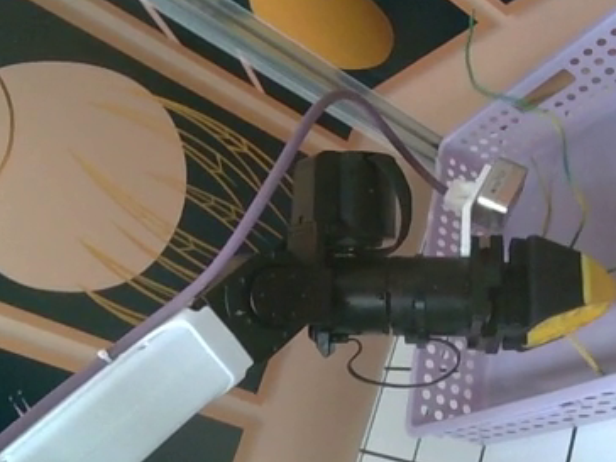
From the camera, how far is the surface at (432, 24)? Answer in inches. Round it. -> 29
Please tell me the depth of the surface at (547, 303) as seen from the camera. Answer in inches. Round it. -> 16
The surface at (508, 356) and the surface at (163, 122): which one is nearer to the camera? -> surface at (508, 356)
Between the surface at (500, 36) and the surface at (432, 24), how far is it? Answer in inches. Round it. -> 3
